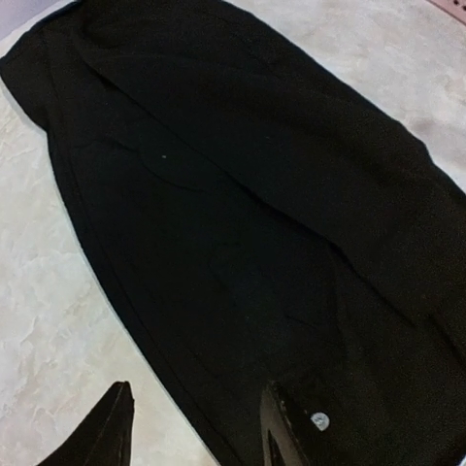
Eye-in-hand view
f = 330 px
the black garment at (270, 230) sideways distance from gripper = 0.049 m to the right
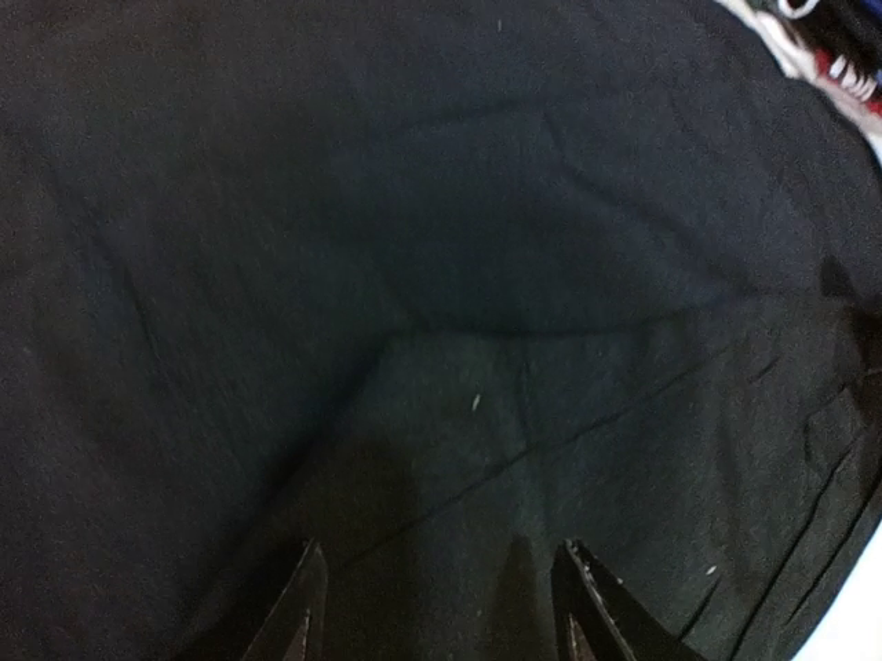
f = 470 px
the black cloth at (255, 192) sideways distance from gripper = 0.056 m to the left
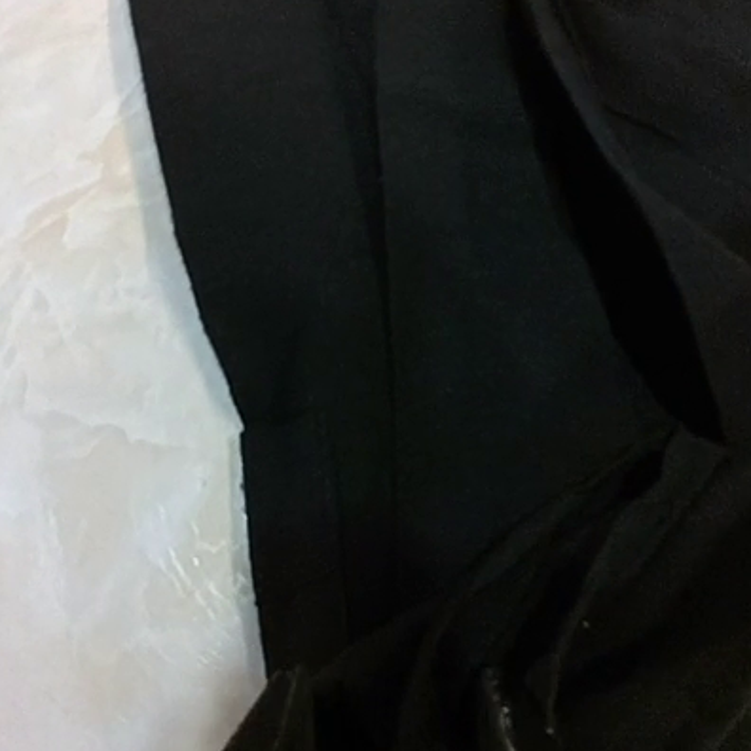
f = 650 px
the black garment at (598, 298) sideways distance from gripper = 0.047 m to the right
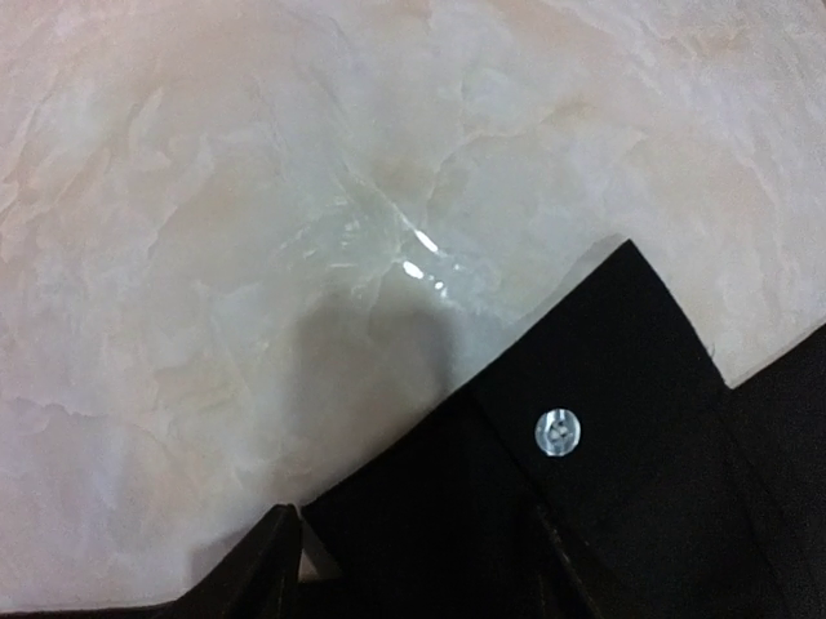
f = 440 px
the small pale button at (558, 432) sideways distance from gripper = 0.036 m to the right
